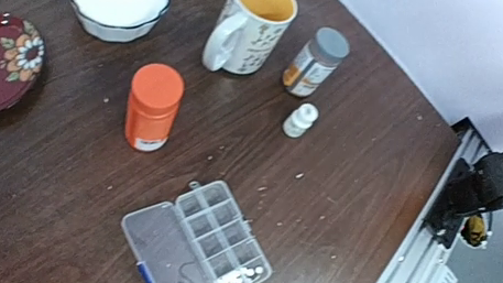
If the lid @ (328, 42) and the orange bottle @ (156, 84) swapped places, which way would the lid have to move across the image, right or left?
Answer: left
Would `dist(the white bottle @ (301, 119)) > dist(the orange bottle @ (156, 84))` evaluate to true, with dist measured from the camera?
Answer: yes
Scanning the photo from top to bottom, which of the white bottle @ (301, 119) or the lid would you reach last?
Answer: the white bottle
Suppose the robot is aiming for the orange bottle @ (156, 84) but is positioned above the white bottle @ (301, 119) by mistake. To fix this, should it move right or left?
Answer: left
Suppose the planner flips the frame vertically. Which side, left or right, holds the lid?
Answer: right
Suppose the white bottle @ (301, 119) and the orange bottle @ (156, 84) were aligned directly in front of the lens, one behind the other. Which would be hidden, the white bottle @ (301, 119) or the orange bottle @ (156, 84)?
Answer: the white bottle
